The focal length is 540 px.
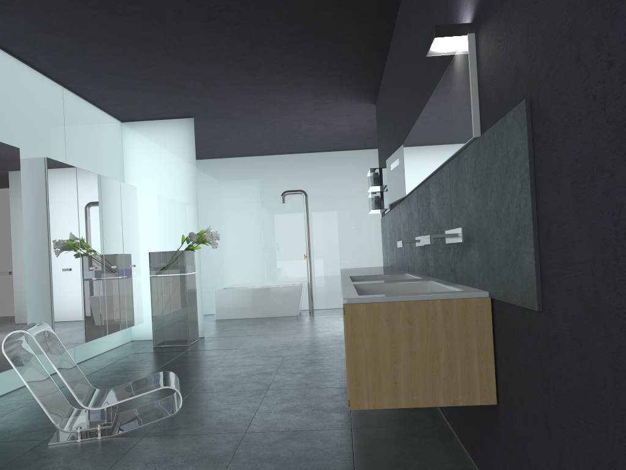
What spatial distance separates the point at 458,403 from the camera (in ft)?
8.81

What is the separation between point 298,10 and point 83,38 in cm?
237

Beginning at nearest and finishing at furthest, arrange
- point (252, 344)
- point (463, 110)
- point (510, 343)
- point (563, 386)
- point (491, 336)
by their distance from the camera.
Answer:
point (563, 386) < point (510, 343) < point (491, 336) < point (463, 110) < point (252, 344)

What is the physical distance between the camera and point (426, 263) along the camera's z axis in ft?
15.0

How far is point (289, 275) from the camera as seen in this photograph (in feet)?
42.8

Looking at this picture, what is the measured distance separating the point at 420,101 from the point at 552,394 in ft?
10.2

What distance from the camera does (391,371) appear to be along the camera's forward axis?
2.70 metres

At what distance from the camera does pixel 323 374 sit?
5.92 metres

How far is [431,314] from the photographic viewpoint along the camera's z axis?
270cm

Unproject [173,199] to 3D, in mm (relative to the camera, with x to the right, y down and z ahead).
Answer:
(-2399, -817, 9309)

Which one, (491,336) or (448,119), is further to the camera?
(448,119)

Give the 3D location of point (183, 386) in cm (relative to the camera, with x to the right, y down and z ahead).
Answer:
(-137, 147, 573)

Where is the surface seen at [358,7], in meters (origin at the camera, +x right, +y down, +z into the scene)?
(0.46, -2.42, 5.47)

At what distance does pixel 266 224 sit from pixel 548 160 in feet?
37.2

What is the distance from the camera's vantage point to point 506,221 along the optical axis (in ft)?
7.70

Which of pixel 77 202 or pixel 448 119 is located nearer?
pixel 448 119

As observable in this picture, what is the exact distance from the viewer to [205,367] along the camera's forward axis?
6.69 meters

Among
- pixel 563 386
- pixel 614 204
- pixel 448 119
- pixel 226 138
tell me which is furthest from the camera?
pixel 226 138

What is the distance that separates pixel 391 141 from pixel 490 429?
471 centimetres

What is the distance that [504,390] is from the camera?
2.57m

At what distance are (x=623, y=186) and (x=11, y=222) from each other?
5511 millimetres

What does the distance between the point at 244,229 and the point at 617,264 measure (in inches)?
469

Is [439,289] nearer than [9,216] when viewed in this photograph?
Yes
